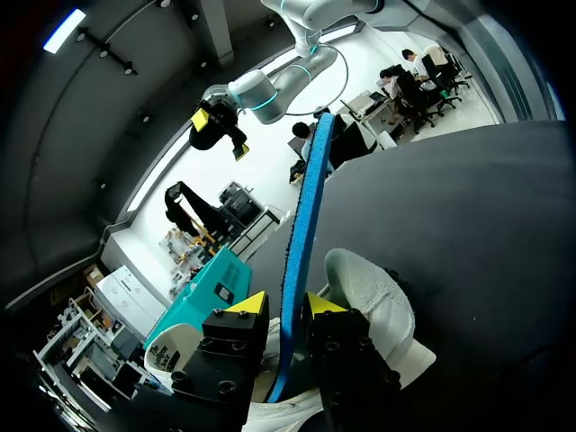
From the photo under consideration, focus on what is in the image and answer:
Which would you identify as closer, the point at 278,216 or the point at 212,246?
the point at 212,246

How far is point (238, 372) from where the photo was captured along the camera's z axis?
0.166 ft

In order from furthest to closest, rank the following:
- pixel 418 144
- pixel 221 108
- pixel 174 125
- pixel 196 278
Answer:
1. pixel 174 125
2. pixel 196 278
3. pixel 418 144
4. pixel 221 108

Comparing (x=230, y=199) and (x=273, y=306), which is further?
(x=230, y=199)

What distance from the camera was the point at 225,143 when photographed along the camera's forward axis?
2885 mm

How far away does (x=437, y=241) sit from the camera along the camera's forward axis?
6.76 inches

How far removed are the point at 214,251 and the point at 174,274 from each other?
4.119 ft

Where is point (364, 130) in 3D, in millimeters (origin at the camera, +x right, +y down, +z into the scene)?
(1015, -1176, 2151)

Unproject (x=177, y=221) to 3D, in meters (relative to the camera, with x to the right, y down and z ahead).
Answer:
(-1.392, 0.016, 2.156)

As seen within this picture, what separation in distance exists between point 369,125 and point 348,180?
247.9 cm

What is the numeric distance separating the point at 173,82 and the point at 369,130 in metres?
3.192

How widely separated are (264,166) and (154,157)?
1900 millimetres

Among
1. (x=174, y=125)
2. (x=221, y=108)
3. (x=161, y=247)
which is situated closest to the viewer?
(x=221, y=108)

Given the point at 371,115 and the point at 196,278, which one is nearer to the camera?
the point at 196,278

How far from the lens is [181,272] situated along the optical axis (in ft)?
9.934

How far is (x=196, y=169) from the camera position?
2906 millimetres

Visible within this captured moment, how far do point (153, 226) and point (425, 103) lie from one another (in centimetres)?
538.1

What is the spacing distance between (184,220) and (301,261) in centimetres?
246.9

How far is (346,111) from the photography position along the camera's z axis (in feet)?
9.261

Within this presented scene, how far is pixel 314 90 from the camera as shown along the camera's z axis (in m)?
2.856

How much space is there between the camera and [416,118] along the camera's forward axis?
241.5 cm

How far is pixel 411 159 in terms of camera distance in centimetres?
36.7

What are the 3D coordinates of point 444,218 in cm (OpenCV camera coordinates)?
(20.3, -0.3, 18.3)
